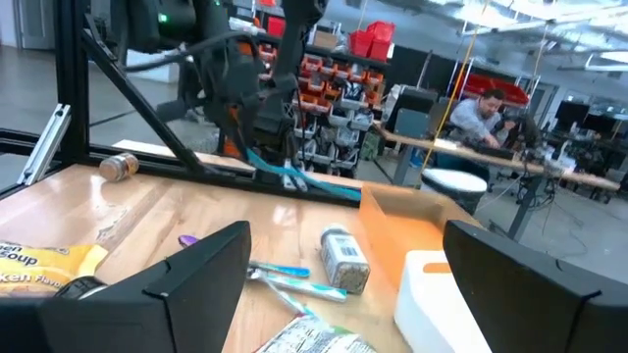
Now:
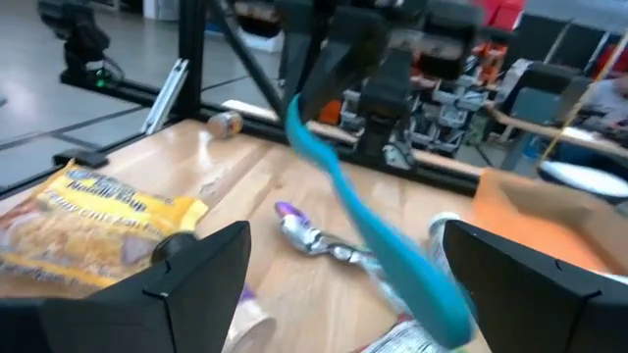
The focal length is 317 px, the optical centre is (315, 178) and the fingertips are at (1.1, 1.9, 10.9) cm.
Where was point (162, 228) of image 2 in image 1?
[57, 279]
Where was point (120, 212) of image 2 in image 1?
[6, 269]
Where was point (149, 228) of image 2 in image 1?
[43, 281]
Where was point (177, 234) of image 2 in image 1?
[76, 281]
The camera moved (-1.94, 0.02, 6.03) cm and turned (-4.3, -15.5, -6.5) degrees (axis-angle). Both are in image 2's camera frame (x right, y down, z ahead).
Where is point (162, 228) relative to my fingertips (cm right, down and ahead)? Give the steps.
Match in image 1: (57, 279)
Lens distortion: small, but the parallax is too slight for a reliable depth
Depth by eye ≈ 28.8 cm
Right of the camera = (x − centre x) × depth ÷ focal length = (162 − 315) × 28.8 ÷ 317 = -13.9 cm
Down from the camera = (y − centre y) × depth ÷ focal length = (228 − 178) × 28.8 ÷ 317 = 4.5 cm
Offset = (right, down, depth) − fingertips = (-13.9, 4.5, 28.8) − (1.1, 1.9, 10.9) = (-15.0, 2.6, 17.9) cm
Between the fingers? no
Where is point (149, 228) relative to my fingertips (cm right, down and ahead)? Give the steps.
Match in image 1: (43, 281)
Lens distortion: small, but the parallax is too slight for a reliable depth
Depth by eye ≈ 27.9 cm
Right of the camera = (x − centre x) × depth ÷ focal length = (149 − 315) × 27.9 ÷ 317 = -14.6 cm
Down from the camera = (y − centre y) × depth ÷ focal length = (228 − 178) × 27.9 ÷ 317 = 4.4 cm
Offset = (right, down, depth) − fingertips = (-14.6, 4.4, 27.9) − (1.1, 1.9, 10.9) = (-15.7, 2.5, 17.0) cm
Between the fingers? no
